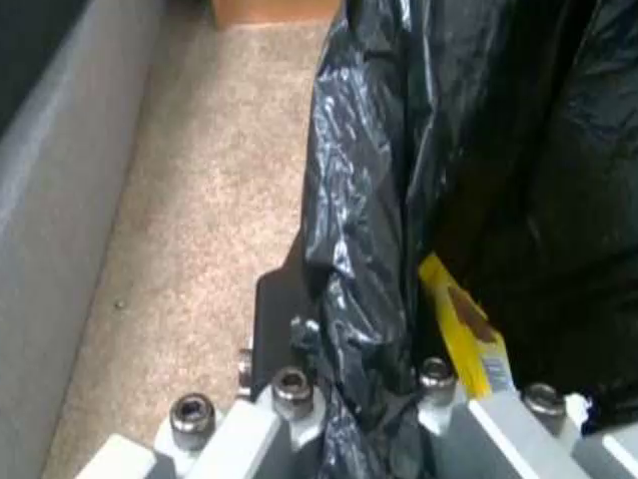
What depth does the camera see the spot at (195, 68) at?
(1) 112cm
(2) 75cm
(2)
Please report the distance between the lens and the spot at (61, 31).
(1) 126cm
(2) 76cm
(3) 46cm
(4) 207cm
(3)
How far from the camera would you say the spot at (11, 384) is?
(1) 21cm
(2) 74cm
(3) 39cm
(3)
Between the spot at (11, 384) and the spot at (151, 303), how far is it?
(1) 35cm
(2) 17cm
(2)
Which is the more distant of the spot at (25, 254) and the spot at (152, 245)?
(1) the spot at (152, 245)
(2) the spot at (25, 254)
(1)
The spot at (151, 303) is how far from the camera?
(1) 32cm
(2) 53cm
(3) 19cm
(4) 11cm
(2)
